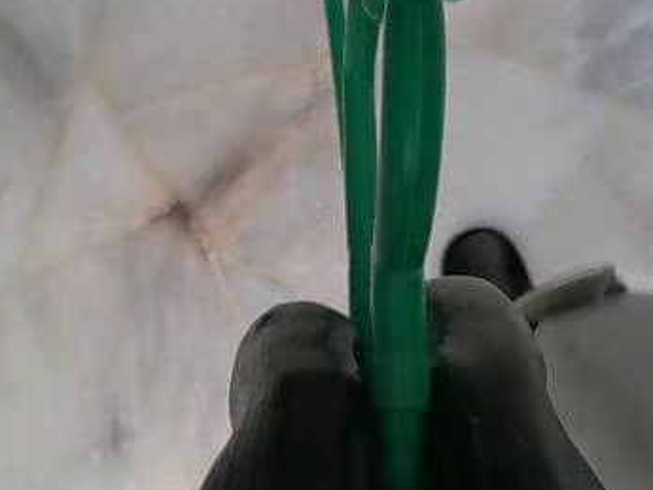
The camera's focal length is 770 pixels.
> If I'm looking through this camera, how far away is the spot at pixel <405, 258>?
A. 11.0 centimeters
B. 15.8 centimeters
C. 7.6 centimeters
C.
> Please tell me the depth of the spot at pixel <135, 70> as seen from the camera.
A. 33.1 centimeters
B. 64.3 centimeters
B.
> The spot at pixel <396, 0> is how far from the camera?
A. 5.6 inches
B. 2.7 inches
B.
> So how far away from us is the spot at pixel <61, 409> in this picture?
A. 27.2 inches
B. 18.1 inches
A.
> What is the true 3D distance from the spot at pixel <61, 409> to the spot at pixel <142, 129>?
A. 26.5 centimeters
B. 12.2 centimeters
A.
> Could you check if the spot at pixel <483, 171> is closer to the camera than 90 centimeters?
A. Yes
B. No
A.
